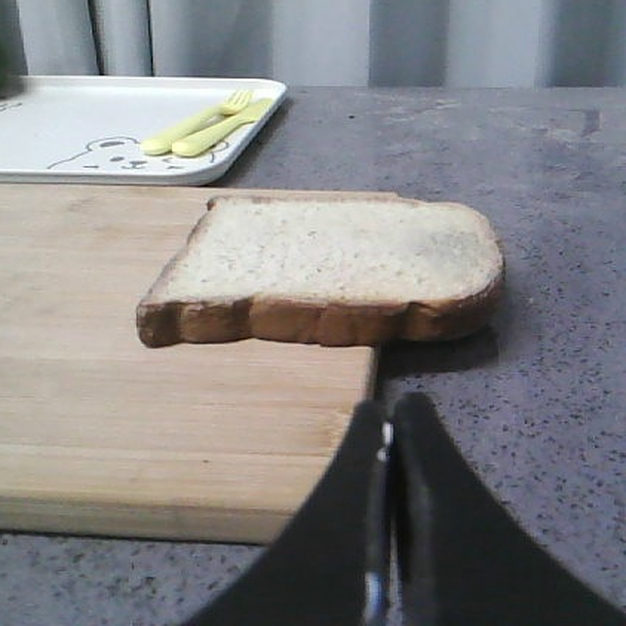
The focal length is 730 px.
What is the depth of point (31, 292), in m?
0.312
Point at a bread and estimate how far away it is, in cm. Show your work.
Location: (312, 269)
Endpoints: (163, 269), (503, 267)
Size in the image = sqrt((503 - 163)^2 + (269 - 267)^2) = 340 px
Physical size ≈ 13.7 cm
Distance from the camera = focal length * physical size / size in the image = 730 * 13.7 / 340 = 29.4 cm
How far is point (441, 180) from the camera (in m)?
0.480
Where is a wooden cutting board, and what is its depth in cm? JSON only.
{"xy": [58, 426], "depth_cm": 23.3}
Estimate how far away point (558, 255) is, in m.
0.377
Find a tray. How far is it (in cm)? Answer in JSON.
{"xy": [68, 129], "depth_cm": 58.1}
